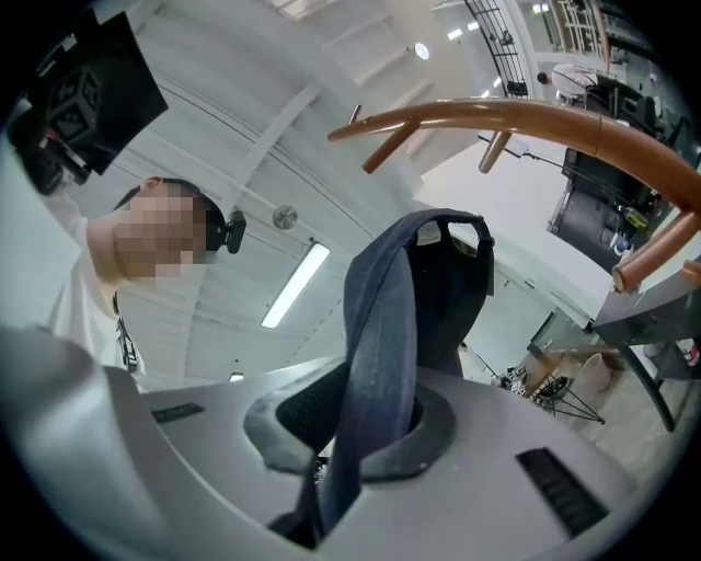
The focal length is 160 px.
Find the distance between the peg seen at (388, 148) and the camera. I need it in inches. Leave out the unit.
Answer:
7.5
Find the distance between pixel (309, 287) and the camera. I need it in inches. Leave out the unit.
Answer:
89.3
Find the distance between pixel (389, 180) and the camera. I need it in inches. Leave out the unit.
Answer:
71.0
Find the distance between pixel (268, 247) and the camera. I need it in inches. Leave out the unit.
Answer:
66.4
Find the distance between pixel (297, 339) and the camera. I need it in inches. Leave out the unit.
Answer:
112.1
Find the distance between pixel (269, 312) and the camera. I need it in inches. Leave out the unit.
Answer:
70.6
